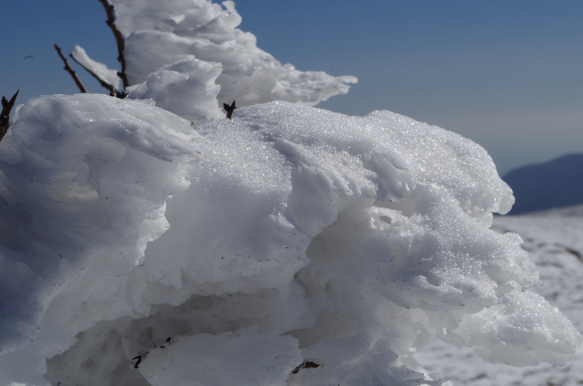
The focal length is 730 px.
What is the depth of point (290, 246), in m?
0.230
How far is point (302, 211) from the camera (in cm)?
23.6
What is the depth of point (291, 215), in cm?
23.3
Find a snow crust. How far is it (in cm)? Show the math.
Position in the image: (96, 67)
Endpoints: (73, 49), (119, 84)
Size in the image = sqrt((119 - 73)^2 + (84 - 49)^2) = 58 px
Actual size ≈ 3.7 cm
Distance = focal length * actual size / size in the image = 730 * 3.7 / 58 = 46.6 cm
